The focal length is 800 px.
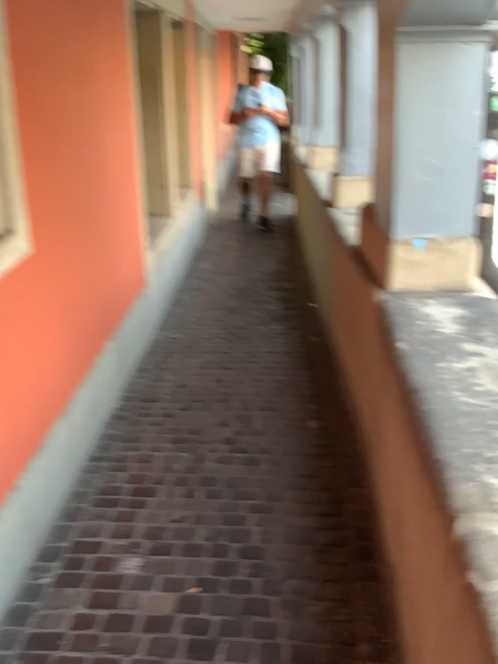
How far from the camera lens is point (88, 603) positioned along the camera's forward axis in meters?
2.25

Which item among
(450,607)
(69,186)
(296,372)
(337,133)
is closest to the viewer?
(450,607)

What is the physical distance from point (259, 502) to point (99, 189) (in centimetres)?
170

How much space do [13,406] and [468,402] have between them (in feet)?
4.41

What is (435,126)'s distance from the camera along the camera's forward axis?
9.19ft

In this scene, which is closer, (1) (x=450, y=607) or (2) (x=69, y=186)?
(1) (x=450, y=607)

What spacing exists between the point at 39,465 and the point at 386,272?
1391 millimetres

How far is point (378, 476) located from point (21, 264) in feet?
4.25

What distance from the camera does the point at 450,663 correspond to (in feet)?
4.31

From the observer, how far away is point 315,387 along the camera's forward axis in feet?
12.7

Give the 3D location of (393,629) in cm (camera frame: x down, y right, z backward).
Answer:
(75, 37, -200)

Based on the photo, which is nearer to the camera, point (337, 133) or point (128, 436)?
point (128, 436)

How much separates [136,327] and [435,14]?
2.67m

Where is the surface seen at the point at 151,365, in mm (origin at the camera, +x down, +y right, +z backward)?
(174, -513, -4192)

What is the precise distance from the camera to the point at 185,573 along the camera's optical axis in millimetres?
2389

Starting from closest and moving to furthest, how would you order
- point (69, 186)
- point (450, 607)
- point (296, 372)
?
point (450, 607)
point (69, 186)
point (296, 372)

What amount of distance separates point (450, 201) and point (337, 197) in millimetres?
1756

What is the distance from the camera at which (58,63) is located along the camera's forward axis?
9.89ft

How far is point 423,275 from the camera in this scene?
2.93m

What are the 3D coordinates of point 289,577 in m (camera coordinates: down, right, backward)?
(0.74, 0.12, -2.37)

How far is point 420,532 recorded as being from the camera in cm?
159

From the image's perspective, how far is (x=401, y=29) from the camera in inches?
105
